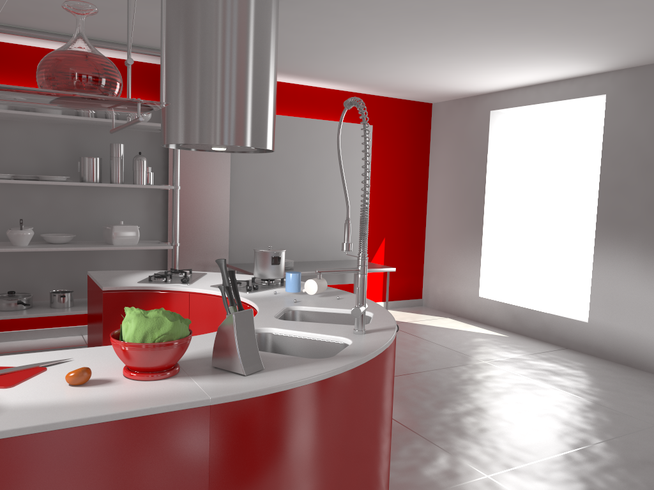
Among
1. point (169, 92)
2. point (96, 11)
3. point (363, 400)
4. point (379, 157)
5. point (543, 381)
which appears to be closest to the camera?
point (96, 11)

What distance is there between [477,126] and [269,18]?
3.99 metres

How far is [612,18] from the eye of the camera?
11.9 ft

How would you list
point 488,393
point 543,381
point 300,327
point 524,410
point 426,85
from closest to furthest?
point 300,327 < point 524,410 < point 488,393 < point 543,381 < point 426,85

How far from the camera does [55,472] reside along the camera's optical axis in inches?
51.1

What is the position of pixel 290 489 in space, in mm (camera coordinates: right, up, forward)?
(-107, -713, 1648)

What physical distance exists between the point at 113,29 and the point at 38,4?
601 mm

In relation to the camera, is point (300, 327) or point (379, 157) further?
point (379, 157)

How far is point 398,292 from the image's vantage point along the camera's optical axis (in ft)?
23.6

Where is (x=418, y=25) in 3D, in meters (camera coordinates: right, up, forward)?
(0.63, 1.52, 3.92)

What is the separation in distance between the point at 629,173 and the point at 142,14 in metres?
4.15

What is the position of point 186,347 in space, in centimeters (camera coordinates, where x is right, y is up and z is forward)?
(-40, -30, 163)

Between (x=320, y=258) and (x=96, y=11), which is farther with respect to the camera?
(x=320, y=258)

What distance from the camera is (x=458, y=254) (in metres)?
6.80

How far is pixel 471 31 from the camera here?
158 inches

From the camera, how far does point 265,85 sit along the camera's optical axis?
3.08m

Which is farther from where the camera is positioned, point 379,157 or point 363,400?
point 379,157

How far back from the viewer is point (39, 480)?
4.20ft

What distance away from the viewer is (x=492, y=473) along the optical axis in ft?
9.67

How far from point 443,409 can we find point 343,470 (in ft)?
7.03

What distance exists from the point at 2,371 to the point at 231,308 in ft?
2.14

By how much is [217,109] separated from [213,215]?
265cm

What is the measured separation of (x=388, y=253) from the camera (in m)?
7.05
